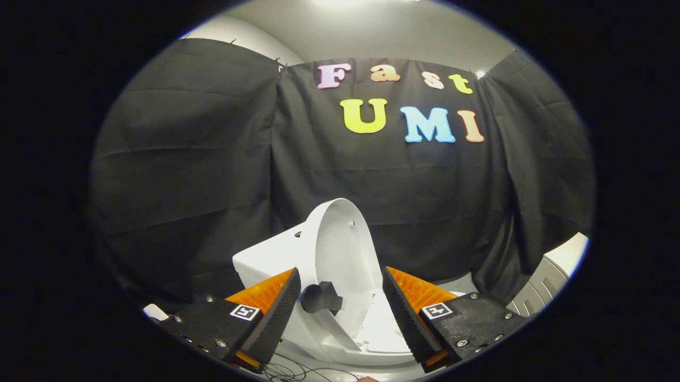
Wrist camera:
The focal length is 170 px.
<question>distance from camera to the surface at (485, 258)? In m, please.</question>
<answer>0.906 m.</answer>
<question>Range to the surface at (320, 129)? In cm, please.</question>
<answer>107.0 cm.</answer>
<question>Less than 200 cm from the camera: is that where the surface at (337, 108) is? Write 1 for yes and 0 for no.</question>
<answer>1</answer>
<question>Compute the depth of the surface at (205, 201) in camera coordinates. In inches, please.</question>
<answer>24.5 in.</answer>
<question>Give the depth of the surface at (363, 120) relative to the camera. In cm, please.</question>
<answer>109.0 cm.</answer>
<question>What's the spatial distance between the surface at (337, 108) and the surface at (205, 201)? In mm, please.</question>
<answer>1073 mm.</answer>
